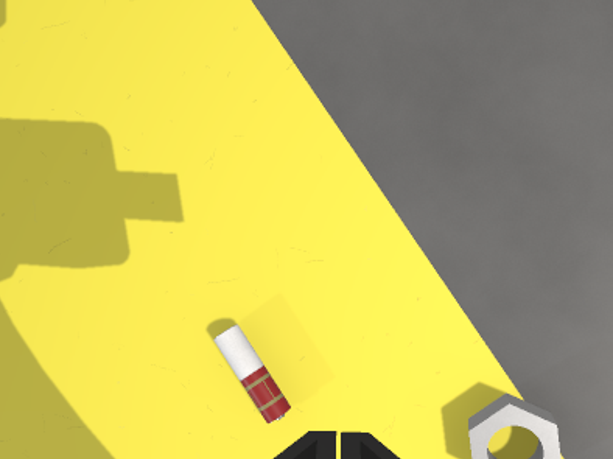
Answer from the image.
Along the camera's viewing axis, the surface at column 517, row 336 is 30.5 centimetres out.
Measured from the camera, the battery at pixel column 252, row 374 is 32.0 centimetres away.
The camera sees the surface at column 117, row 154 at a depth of 35.1 centimetres.
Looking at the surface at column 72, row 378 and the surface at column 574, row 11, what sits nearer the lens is the surface at column 574, row 11.
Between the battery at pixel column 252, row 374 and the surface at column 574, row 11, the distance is 22.6 centimetres.
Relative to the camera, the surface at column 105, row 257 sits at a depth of 35.3 centimetres.
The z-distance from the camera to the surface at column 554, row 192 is 30.1 centimetres.
